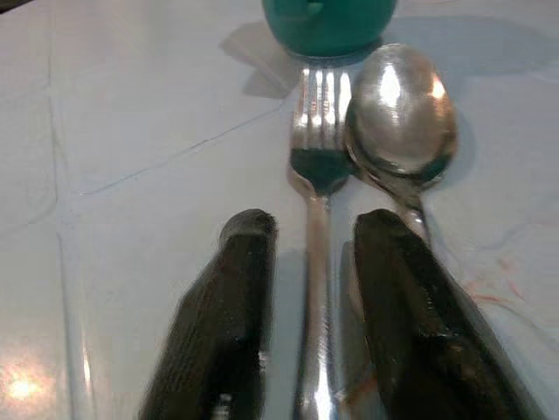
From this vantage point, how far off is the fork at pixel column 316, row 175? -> About 12.9 centimetres.
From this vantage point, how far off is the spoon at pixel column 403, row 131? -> About 12.8 centimetres.
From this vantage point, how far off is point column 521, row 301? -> About 9.0 centimetres.
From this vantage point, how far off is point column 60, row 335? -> About 9.5 centimetres.
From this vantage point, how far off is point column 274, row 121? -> About 15.0 centimetres.
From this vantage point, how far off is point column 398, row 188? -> About 12.3 centimetres.
